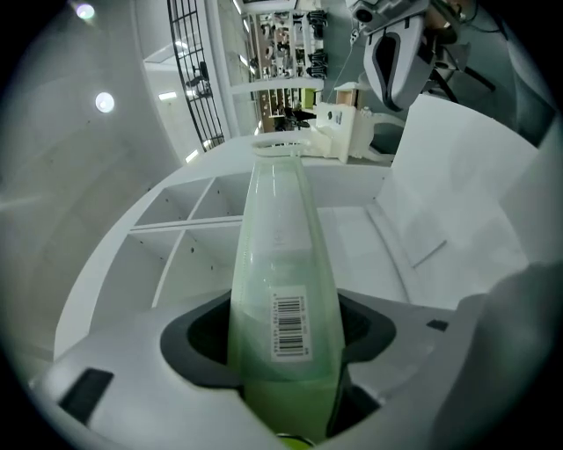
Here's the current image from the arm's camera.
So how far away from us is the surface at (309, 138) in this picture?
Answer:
~1453 mm
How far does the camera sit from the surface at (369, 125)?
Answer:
~770 mm
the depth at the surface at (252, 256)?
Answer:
~96 mm
